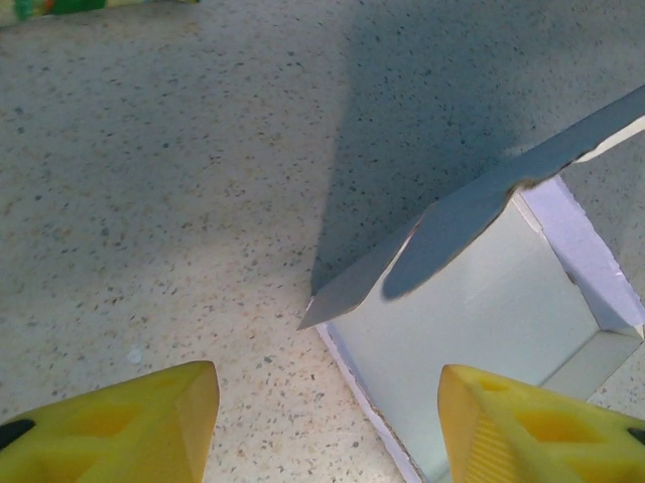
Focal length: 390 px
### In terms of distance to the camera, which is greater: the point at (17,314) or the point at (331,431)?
the point at (331,431)

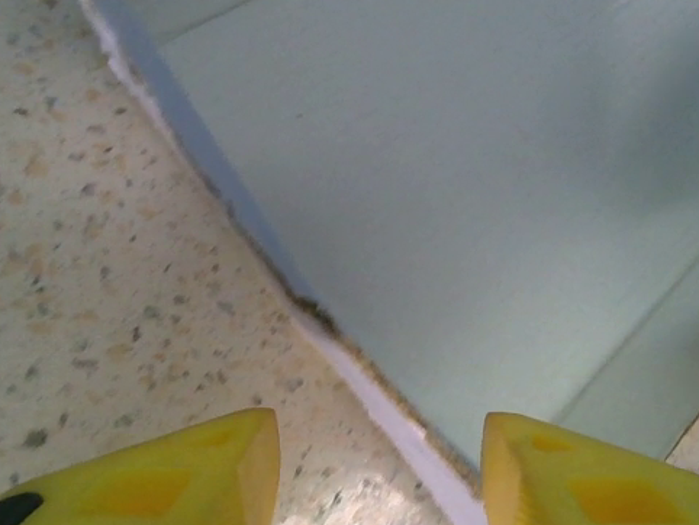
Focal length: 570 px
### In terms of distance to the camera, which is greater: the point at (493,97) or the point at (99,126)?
the point at (493,97)

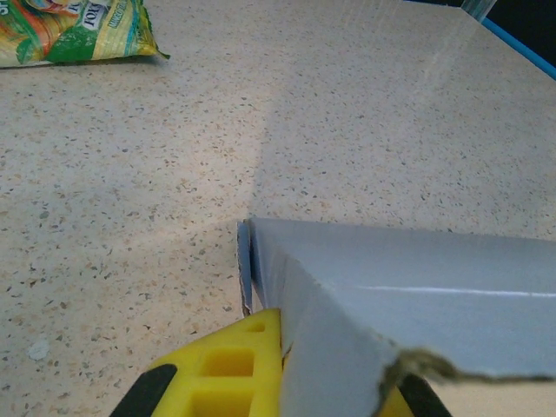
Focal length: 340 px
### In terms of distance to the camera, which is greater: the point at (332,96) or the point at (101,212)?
the point at (332,96)

